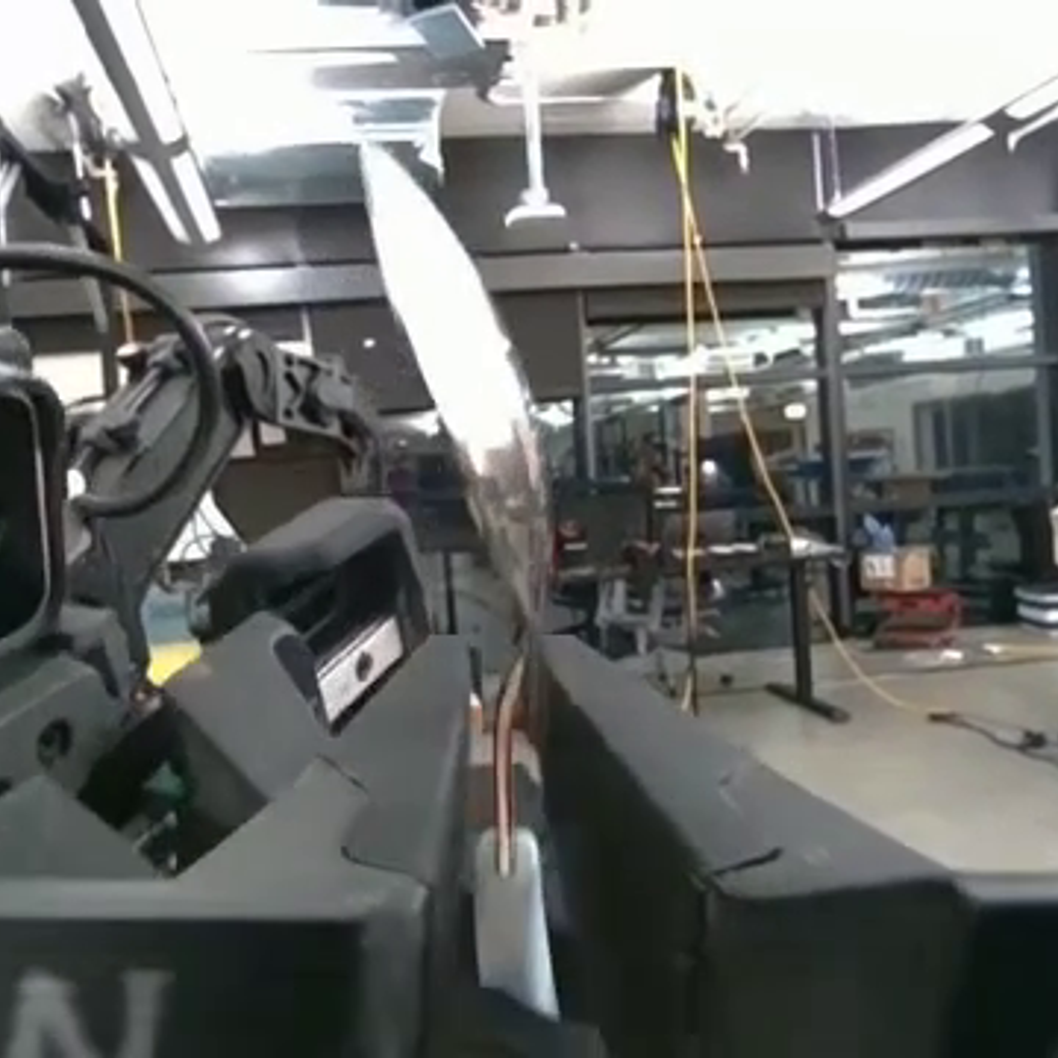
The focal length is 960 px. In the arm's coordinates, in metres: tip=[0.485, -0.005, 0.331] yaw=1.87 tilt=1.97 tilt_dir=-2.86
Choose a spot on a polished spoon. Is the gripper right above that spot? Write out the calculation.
Polished spoon: pixel (451, 324)
Spot straight below the gripper: (537, 981)
Gap right in the picture ≈ -0.006 m
Gap up in the picture ≈ -0.014 m, after correcting for the viewing angle (in raw pixels, the point is above the landing spot)
Picture right, in the arm's axes = (cos(yaw), sin(yaw)) = (cos(1.87), sin(1.87)) = (-0.295, 0.956)
Picture up, in the arm's axes = (-sin(yaw), cos(yaw)) = (-0.956, -0.295)
Move = gap right * picture right + gap up * picture up = -0.006 * (-0.295, 0.956) + (-0.014) * (-0.956, -0.295) = (0.015, -0.002) m
New position = tip + move = (0.485, -0.005) + (0.015, -0.002) = (0.500, -0.007) m
Length of the move = sqrt(0.015^2 + (-0.002)^2) = 0.015 m
Lined up (within 0.02 m)? 0.015 < 0.02, so yes
